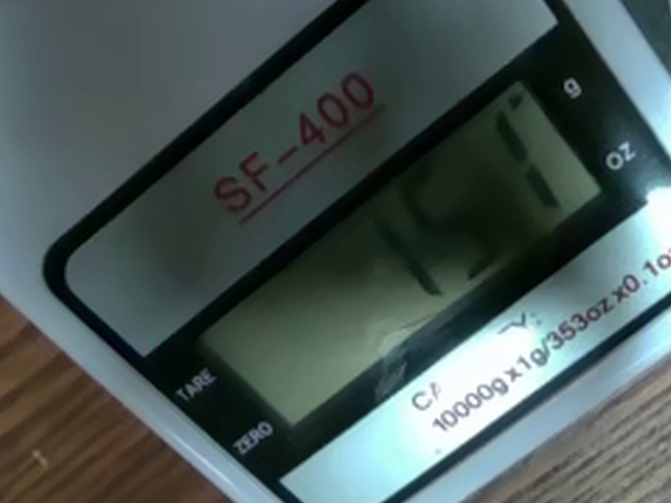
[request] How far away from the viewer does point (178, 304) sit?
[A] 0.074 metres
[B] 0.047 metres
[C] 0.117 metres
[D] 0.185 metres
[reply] C
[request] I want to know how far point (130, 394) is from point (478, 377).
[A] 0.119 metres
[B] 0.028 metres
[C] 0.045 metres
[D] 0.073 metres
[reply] C
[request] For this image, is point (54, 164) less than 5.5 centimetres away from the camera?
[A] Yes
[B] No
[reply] B
